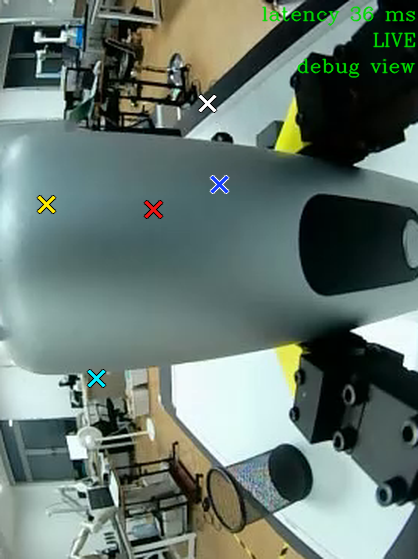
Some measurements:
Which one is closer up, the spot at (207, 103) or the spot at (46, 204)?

the spot at (46, 204)

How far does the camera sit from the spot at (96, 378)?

about 388.9cm

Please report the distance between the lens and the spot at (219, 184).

about 7.0cm

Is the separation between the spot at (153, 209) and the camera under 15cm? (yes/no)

yes

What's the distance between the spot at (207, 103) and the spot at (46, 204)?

about 50.1cm

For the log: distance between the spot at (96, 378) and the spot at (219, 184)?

about 429.2cm

